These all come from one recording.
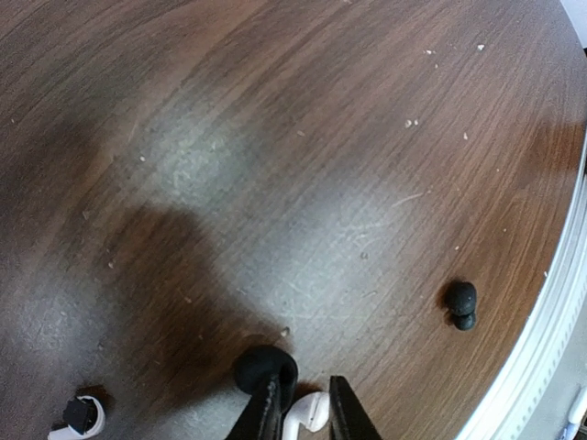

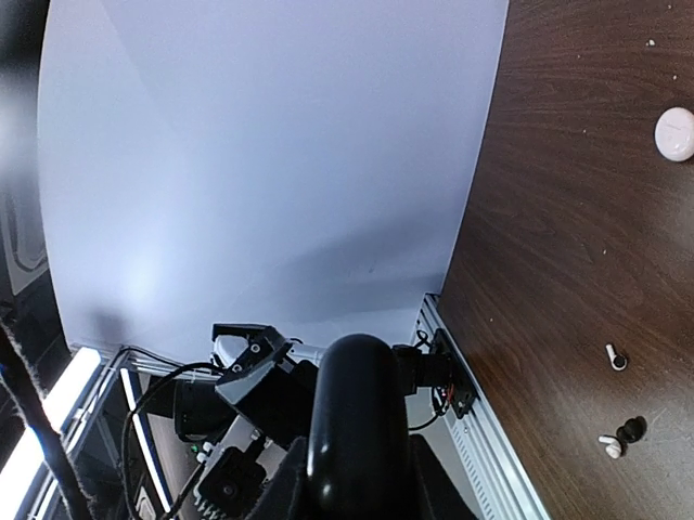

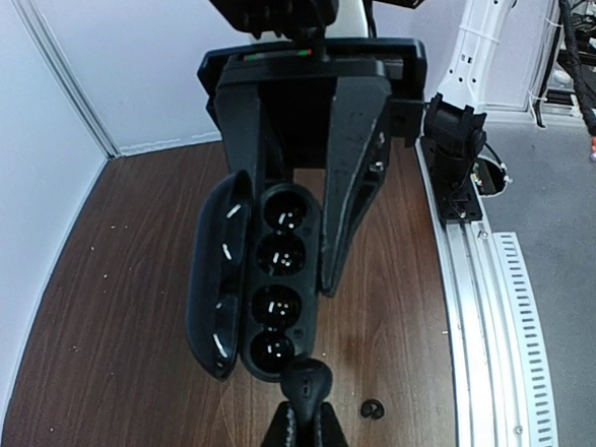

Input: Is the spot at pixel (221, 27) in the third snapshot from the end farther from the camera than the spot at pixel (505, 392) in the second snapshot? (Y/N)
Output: N
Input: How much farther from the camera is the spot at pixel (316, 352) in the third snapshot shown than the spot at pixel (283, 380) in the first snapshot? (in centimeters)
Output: 29.2 cm
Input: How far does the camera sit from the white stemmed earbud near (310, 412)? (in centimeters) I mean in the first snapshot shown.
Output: 10.7 cm
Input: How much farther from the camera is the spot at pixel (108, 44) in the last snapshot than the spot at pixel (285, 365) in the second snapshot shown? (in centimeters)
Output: 29.9 cm
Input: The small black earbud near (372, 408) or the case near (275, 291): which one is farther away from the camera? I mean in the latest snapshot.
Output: The small black earbud
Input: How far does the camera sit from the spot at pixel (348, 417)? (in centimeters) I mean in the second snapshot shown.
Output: 7.3 cm
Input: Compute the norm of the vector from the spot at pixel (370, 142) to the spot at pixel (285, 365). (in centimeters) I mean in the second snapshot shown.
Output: 50.0 cm
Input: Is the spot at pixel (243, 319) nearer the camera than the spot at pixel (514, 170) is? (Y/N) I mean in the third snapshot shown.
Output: Y
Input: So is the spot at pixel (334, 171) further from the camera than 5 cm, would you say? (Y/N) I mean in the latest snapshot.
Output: Y
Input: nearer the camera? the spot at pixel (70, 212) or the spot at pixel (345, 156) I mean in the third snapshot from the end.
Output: The spot at pixel (70, 212)
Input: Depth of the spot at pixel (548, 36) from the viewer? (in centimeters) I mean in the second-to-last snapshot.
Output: 42.9 cm
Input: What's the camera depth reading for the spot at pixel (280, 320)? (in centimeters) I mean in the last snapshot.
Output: 10.3 cm
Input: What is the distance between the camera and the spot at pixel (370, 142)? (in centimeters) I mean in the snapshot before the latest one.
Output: 66.7 cm
